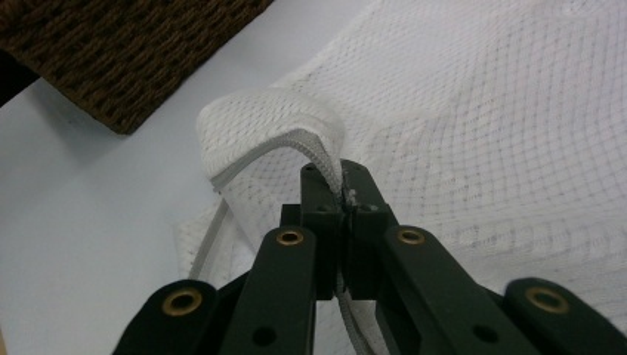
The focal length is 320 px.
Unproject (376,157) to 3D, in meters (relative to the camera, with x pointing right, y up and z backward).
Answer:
(0.040, 0.013, -0.200)

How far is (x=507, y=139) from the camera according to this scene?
0.182 meters

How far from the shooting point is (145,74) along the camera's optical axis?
0.279 meters

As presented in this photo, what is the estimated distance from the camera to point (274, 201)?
0.662 feet

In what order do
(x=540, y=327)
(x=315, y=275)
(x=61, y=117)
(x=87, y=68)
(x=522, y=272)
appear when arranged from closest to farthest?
(x=540, y=327), (x=315, y=275), (x=522, y=272), (x=87, y=68), (x=61, y=117)

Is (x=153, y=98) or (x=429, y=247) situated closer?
(x=429, y=247)

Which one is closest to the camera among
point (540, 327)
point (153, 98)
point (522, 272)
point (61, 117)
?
point (540, 327)

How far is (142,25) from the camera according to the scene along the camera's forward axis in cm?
26.0

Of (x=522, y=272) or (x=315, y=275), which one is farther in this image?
(x=522, y=272)

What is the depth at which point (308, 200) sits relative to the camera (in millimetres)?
89

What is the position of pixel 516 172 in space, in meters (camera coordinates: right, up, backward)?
(0.111, 0.003, -0.173)

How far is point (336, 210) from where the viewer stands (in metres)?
0.085

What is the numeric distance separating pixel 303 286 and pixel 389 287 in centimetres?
2.4

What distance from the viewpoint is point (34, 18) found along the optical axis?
216 millimetres

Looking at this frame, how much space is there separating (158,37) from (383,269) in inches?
11.19

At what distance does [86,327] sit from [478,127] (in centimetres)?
28.3

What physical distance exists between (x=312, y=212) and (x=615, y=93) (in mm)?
196

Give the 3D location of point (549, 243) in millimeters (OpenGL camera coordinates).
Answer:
(112, -31, -150)

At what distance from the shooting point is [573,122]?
0.175 meters

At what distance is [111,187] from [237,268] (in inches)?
6.21

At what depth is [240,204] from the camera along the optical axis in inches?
7.94

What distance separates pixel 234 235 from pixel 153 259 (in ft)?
0.218

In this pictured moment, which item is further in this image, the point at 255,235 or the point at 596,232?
the point at 255,235
